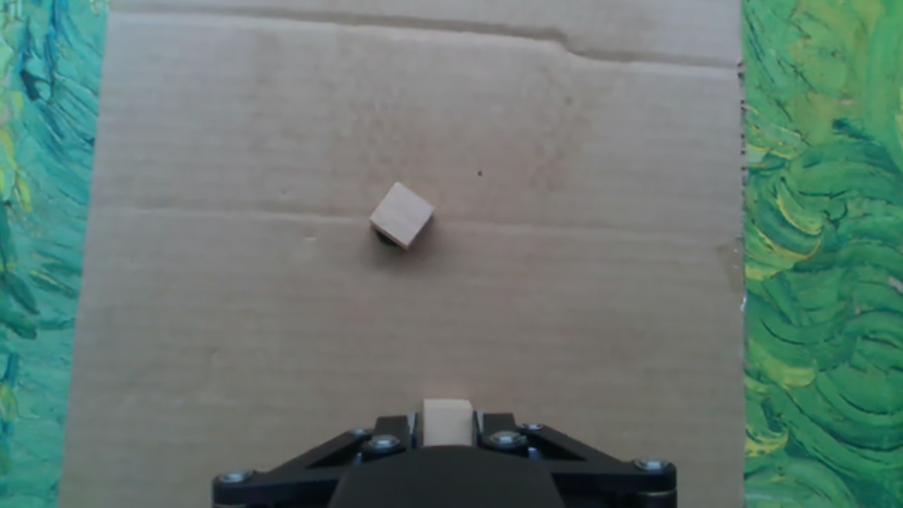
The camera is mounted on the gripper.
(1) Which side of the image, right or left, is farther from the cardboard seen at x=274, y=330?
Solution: right
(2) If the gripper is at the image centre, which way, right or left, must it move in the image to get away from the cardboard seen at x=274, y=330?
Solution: right
